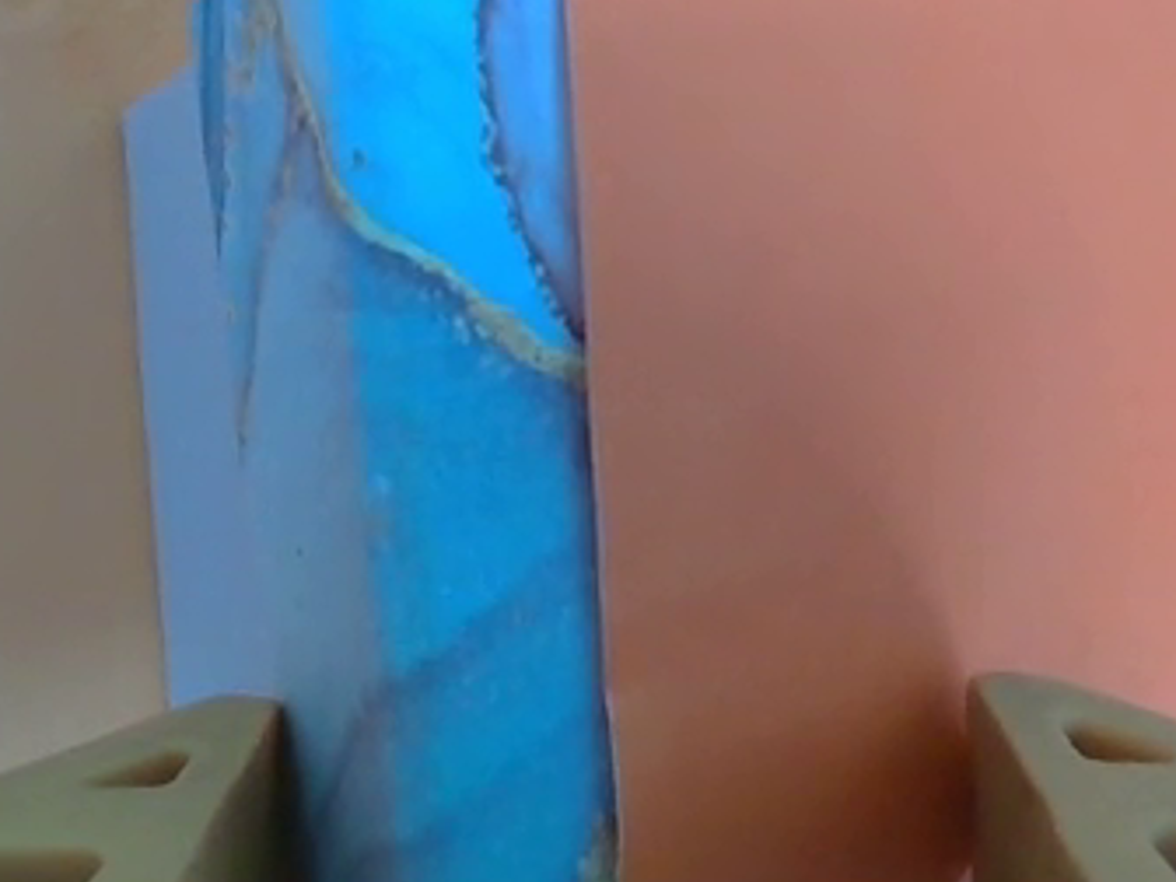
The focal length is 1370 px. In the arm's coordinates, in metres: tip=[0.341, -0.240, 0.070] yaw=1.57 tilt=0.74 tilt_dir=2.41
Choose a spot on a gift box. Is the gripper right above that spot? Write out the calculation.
Gift box: pixel (393, 579)
Spot straight below the gripper: (617, 751)
Offset right in the image ≈ -0.023 m
Offset up in the image ≈ 0.016 m
Image right, in the arm's axes = (cos(yaw), sin(yaw)) = (cos(1.57), sin(1.57)) = (0.001, 1.000)
Image up, in the arm's axes = (-sin(yaw), cos(yaw)) = (-1.000, 0.001)
Move = offset right × image right + offset up × image up = -0.023 × (0.001, 1.000) + 0.016 × (-1.000, 0.001) = (-0.016, -0.023) m
Goal = tip + move = (0.341, -0.240) + (-0.016, -0.023) = (0.325, -0.263) m
Length of the move = √((-0.016)² + (-0.023)²) = 0.028 m
Lined up (within 0.02 m)? 0.028 ≥ 0.02, so no
